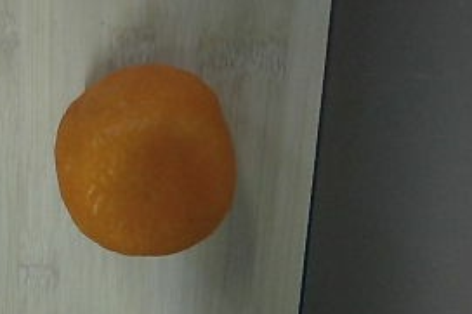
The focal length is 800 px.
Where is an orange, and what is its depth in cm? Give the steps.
Pixel: (146, 162)
Edges: (130, 68), (160, 253)
Span in the image = sqrt((160 - 130)**2 + (253 - 68)**2) = 187 px
Actual span ~ 7.2 cm
Distance from the camera = focal length * actual span / span in the image = 800 * 7.2 / 187 = 30.8 cm
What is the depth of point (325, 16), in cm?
34.4
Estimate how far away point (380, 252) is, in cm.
38.9
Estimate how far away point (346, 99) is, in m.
0.363
